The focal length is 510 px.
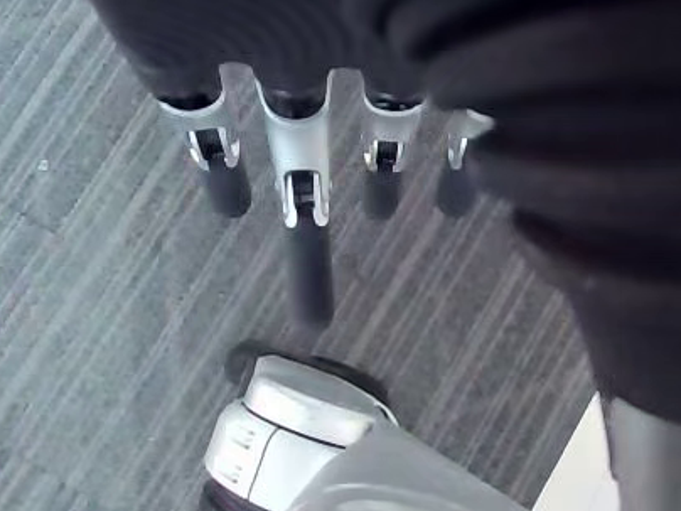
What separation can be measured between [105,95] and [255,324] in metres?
0.306

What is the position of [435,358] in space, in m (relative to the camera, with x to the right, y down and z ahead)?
(0.118, 0.124, 0.614)

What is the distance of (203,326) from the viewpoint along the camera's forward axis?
1.982 ft

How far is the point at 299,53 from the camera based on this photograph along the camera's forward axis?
0.091m

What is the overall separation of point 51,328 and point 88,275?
0.238ft

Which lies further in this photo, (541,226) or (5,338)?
(5,338)

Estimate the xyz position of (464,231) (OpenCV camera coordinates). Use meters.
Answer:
(0.154, -0.030, 0.615)

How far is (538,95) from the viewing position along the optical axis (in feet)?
0.190

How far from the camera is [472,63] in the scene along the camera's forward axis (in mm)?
62

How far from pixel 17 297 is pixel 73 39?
0.293 m

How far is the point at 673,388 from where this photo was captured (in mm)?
69

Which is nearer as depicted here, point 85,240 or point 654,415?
point 654,415

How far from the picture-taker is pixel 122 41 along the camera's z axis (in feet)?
0.306

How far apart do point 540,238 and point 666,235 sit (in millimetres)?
15

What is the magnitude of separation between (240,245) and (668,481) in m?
0.548

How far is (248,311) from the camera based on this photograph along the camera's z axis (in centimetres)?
60.3

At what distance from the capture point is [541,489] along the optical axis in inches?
23.73

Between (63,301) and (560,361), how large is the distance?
1.914ft

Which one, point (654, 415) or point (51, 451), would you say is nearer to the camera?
point (654, 415)

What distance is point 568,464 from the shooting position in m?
0.577

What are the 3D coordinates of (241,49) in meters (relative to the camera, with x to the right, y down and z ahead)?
(-0.017, -0.036, 0.091)
